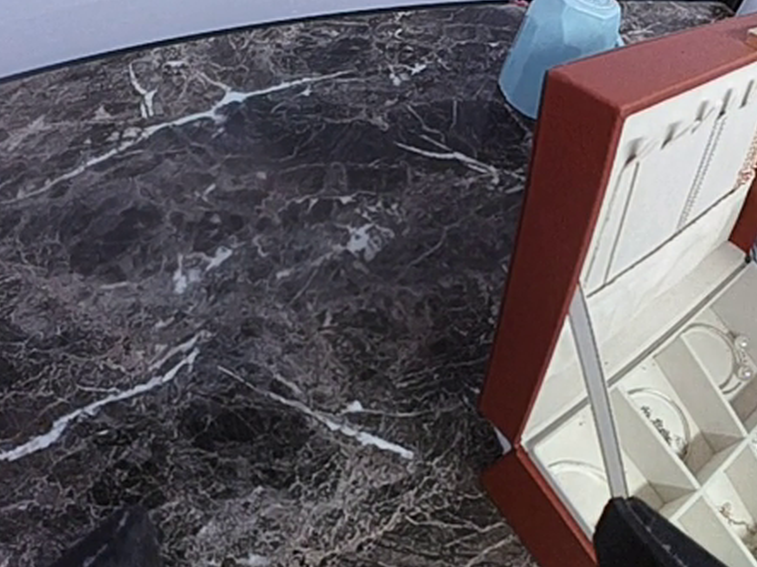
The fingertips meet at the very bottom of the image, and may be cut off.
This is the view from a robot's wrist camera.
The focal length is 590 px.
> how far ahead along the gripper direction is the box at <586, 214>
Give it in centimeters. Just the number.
9.1
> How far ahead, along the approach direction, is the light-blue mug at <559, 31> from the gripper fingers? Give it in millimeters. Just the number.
380
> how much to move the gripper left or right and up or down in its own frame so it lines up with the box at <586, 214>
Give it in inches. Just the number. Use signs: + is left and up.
-2.5, 1.0
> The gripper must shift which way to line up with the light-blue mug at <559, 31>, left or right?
right
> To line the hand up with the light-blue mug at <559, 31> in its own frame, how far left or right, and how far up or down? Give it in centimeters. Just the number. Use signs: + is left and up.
-14.3, 5.8
